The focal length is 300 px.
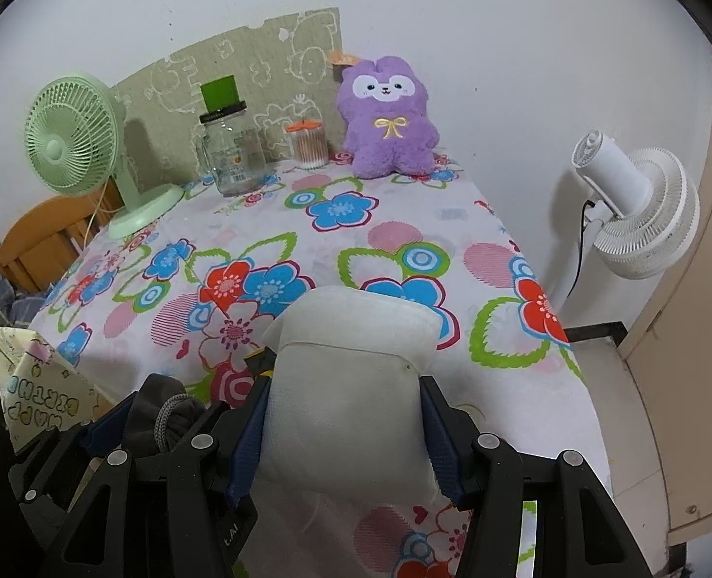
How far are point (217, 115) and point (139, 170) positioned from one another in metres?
0.329

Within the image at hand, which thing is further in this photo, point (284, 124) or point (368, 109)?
point (284, 124)

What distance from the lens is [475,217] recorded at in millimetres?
309

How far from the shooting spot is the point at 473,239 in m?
0.278

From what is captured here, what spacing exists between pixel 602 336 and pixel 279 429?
1375 mm

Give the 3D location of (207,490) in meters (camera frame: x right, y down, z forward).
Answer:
(-0.036, 0.049, 0.054)

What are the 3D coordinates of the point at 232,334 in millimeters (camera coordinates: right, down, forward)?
(-96, 35, 220)

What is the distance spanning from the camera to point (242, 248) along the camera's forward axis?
307 millimetres

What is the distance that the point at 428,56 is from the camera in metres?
0.393

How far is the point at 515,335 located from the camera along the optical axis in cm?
19.2

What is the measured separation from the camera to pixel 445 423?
8.2 centimetres

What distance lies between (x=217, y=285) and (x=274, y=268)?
0.059m

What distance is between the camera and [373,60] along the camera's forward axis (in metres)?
0.402

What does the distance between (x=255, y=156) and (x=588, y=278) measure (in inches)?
37.85

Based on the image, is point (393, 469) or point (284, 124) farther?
point (284, 124)

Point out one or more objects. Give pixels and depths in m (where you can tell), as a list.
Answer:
- purple plush toy (389, 123): 0.366 m
- flowered tablecloth (381, 236): 0.294 m
- grey pouch (162, 412): 0.117 m
- white fan (640, 201)
- white padded pouch (352, 333): 0.116 m

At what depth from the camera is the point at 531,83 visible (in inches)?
15.72
